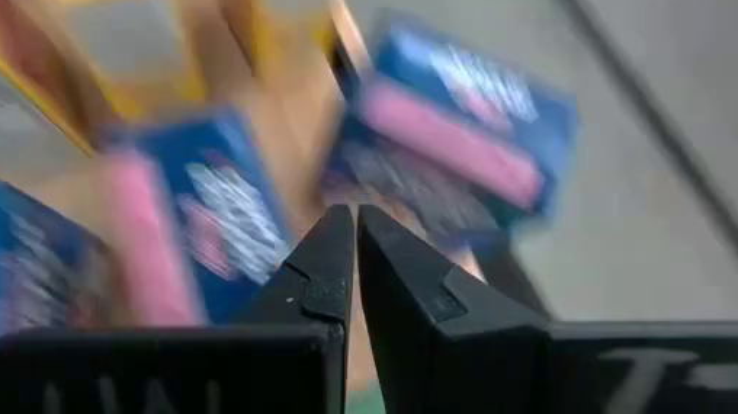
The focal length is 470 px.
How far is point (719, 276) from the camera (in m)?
1.190
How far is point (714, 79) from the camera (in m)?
1.419
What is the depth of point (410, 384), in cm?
6.7
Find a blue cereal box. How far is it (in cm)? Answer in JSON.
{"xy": [455, 143], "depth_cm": 13.6}
